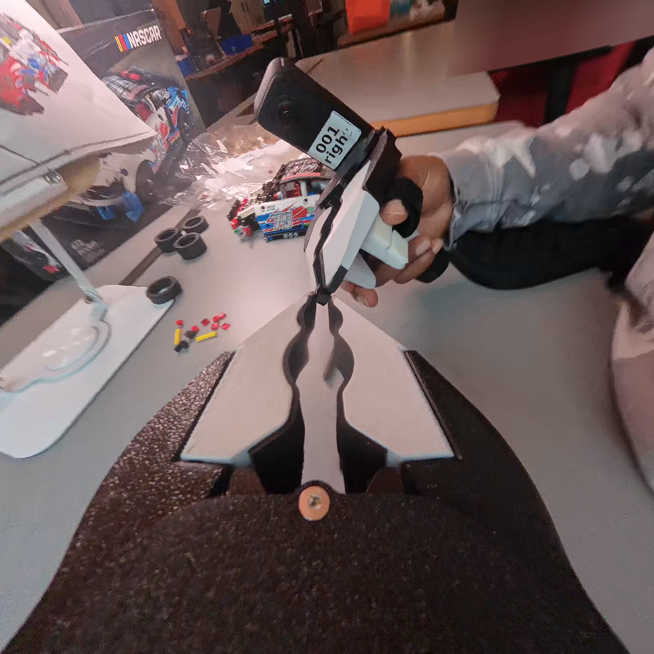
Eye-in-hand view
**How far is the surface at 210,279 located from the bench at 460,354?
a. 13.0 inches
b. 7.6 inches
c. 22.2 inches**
a

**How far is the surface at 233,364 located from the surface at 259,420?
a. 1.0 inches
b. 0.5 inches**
a

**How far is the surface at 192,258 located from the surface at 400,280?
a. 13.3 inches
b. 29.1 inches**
a

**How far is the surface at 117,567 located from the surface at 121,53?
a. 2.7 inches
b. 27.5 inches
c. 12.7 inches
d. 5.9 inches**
b

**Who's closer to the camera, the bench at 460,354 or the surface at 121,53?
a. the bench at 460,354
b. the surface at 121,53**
a

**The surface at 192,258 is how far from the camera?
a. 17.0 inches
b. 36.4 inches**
a

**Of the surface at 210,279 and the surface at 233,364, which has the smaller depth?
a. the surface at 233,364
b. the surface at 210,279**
a

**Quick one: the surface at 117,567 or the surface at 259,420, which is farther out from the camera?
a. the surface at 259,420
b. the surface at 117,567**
a

